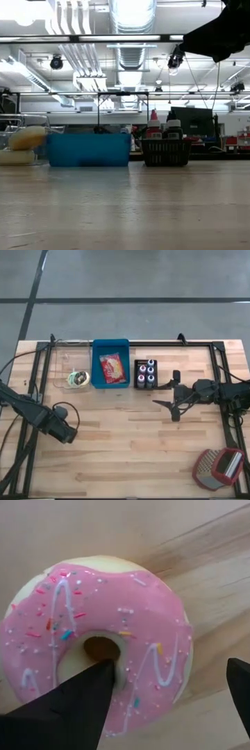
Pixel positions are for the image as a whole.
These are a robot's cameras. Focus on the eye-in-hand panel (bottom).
**Question:** Robot, how far are your fingertips from the pink-iced doughnut at (x=98, y=643)? Give it in inches.
**Answer:** My estimate: 1.5 inches.

